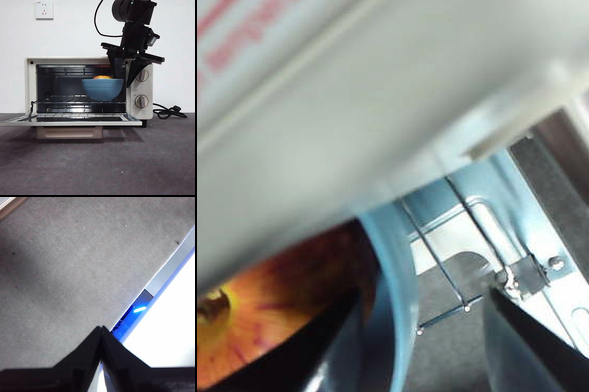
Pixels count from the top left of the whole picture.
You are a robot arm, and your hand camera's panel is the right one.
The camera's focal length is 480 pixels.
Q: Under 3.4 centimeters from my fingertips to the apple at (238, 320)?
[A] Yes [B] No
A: B
